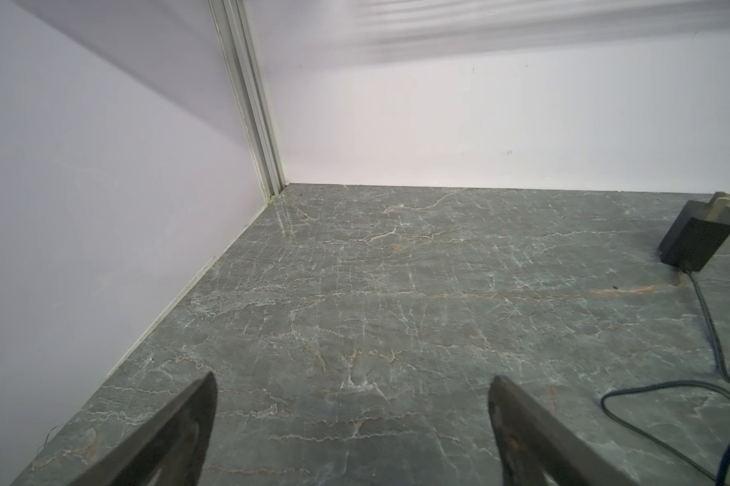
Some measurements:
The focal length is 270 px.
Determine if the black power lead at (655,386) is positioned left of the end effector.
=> no
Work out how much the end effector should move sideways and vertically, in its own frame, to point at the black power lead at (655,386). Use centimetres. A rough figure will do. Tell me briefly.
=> It's 21 cm right and 8 cm down.
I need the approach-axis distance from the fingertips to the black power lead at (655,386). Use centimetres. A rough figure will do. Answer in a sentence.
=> The remaining forward travel before the fingers are even with the black power lead at (655,386) is 6 cm.
